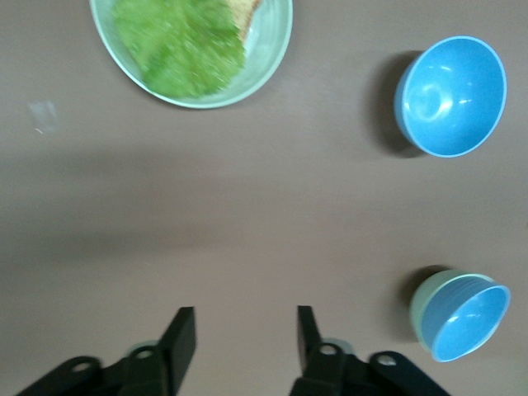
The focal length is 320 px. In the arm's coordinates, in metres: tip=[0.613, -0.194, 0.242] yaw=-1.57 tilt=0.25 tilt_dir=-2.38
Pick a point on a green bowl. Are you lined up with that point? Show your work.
Green bowl: pixel (270, 30)
Where the gripper would land: (223, 200)
Offset right in the image ≈ 0.062 m
Offset up in the image ≈ 0.195 m
Image right, in the arm's axes = (cos(yaw), sin(yaw)) = (cos(-1.57), sin(-1.57)) = (0.001, -1.000)
Image up, in the arm's axes = (-sin(yaw), cos(yaw)) = (1.000, 0.001)
Move = offset right × image right + offset up × image up = 0.062 × (0.001, -1.000) + 0.195 × (1.000, 0.001) = (0.195, -0.062) m
Goal = tip + move = (0.613, -0.194) + (0.195, -0.062) = (0.808, -0.256) m
Distance to move = √(0.195² + (-0.062)²) = 0.205 m
Lined up (within 0.02 m)? 0.205 ≥ 0.02, so no
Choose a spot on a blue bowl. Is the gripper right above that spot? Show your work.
Blue bowl: pixel (450, 101)
Where the gripper would land: (223, 200)
Offset right in the image ≈ 0.302 m
Offset up in the image ≈ 0.117 m
Image right, in the arm's axes = (cos(yaw), sin(yaw)) = (cos(-1.57), sin(-1.57)) = (0.001, -1.000)
Image up, in the arm's axes = (-sin(yaw), cos(yaw)) = (1.000, 0.001)
Move = offset right × image right + offset up × image up = 0.302 × (0.001, -1.000) + 0.117 × (1.000, 0.001) = (0.117, -0.302) m
Goal = tip + move = (0.613, -0.194) + (0.117, -0.302) = (0.730, -0.496) m
Distance to move = √(0.117² + (-0.302)²) = 0.324 m
Lined up (within 0.02 m)? 0.324 ≥ 0.02, so no
